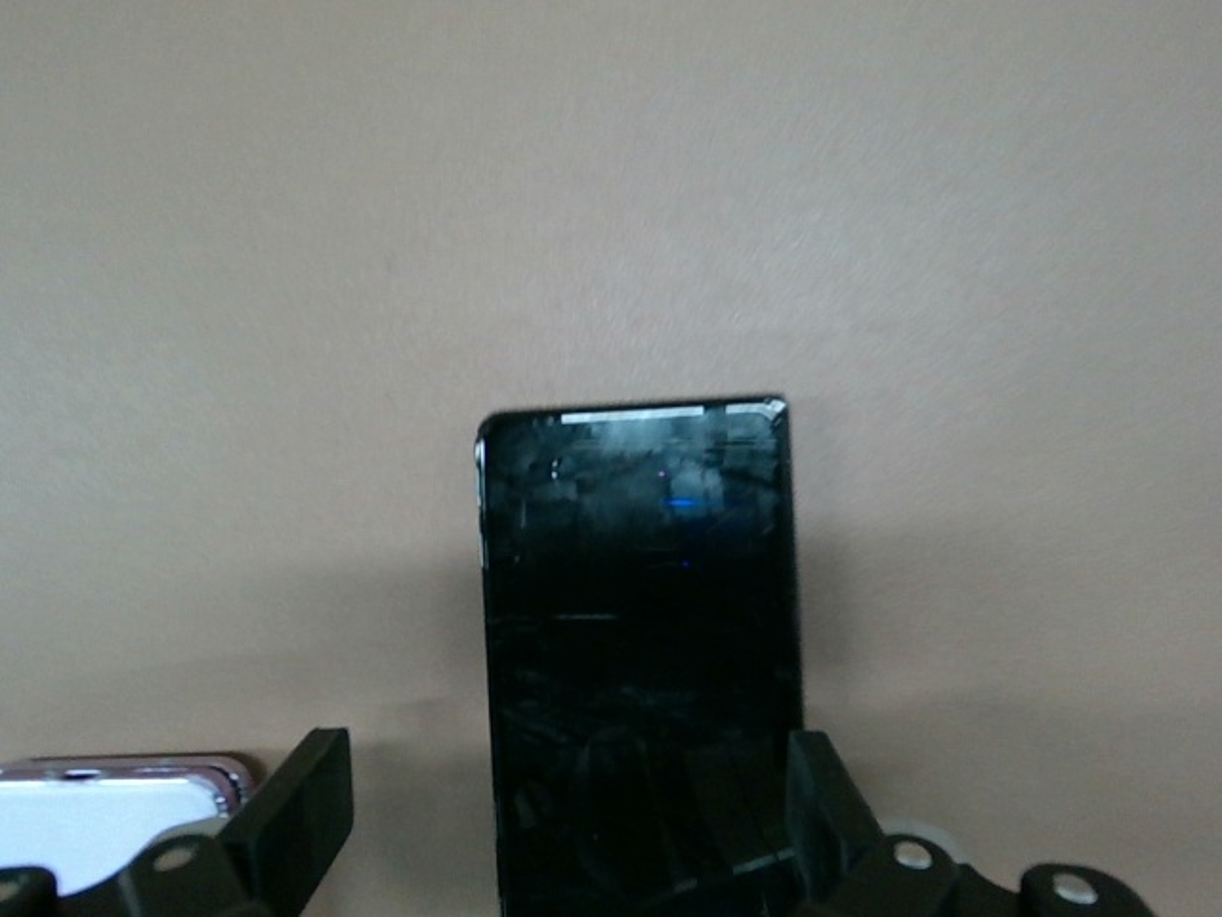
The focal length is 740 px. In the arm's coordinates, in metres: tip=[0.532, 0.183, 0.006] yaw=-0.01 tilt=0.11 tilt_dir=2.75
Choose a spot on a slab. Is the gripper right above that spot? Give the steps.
Slab: pixel (638, 631)
Going straight down, the gripper lands at: (571, 744)
Offset right in the image ~ 0.016 m
Offset up in the image ~ 0.025 m
Image right, in the arm's axes = (cos(yaw), sin(yaw)) = (cos(-0.01), sin(-0.01)) = (1.000, -0.010)
Image up, in the arm's axes = (-sin(yaw), cos(yaw)) = (0.010, 1.000)
Move = offset right * image right + offset up * image up = 0.016 * (1.000, -0.010) + 0.025 * (0.010, 1.000) = (0.016, 0.025) m
Goal = tip + move = (0.532, 0.183) + (0.016, 0.025) = (0.548, 0.208) m
Length of the move = sqrt(0.016**2 + 0.025**2) = 0.030 m
Lined up (within 0.02 m)? 0.030 >= 0.02, so no
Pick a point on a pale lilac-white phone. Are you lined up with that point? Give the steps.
Pale lilac-white phone: pixel (115, 803)
Going straight down, the gripper lands at: (571, 744)
Offset right in the image ~ -0.109 m
Offset up in the image ~ -0.016 m
Image right, in the arm's axes = (cos(yaw), sin(yaw)) = (cos(-0.01), sin(-0.01)) = (1.000, -0.010)
Image up, in the arm's axes = (-sin(yaw), cos(yaw)) = (0.010, 1.000)
Move = offset right * image right + offset up * image up = -0.109 * (1.000, -0.010) + (-0.016) * (0.010, 1.000) = (-0.109, -0.015) m
Goal = tip + move = (0.532, 0.183) + (-0.109, -0.015) = (0.423, 0.168) m
Length of the move = sqrt((-0.109)**2 + (-0.015)**2) = 0.110 m
Lined up (within 0.02 m)? 0.110 >= 0.02, so no
